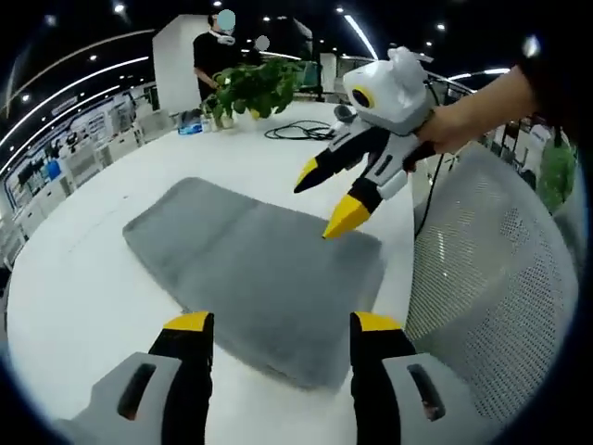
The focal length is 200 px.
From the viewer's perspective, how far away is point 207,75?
1025 mm

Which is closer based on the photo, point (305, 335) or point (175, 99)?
point (305, 335)

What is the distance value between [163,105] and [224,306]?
3897 millimetres

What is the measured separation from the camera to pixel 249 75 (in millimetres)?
513

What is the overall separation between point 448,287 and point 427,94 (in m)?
0.201

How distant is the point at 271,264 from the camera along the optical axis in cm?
22.3

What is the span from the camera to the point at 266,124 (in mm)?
756

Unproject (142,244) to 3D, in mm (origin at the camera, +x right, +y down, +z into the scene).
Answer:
(-235, 30, 245)

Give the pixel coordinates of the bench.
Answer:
[83,278]

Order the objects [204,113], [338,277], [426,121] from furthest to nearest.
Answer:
[204,113]
[338,277]
[426,121]

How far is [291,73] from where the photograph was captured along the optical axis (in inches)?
22.19

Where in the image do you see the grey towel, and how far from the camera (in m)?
(250,264), 0.223 m

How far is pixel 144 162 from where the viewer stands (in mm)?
549

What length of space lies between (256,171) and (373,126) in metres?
0.274

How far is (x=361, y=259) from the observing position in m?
0.226

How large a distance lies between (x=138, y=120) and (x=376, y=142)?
2855 millimetres

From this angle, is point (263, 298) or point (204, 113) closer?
point (263, 298)

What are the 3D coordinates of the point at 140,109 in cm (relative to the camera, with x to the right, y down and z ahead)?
(-241.5, -185.7, 203.5)

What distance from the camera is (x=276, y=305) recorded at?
0.184 metres
